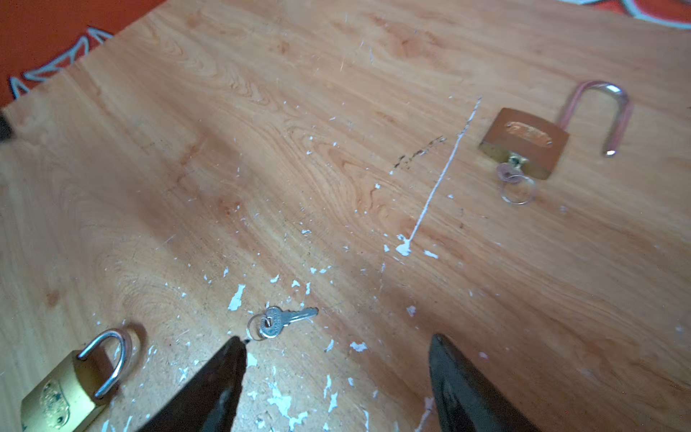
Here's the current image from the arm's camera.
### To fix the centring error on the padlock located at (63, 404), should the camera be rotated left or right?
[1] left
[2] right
[1] left

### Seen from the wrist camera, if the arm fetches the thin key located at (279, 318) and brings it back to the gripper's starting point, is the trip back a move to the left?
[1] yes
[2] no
[2] no

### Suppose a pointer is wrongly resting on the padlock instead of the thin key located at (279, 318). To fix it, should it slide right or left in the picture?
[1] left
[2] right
[2] right

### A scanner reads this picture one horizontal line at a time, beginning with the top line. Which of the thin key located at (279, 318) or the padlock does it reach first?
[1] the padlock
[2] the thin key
[2] the thin key

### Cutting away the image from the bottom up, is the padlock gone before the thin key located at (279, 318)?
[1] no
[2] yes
[2] yes

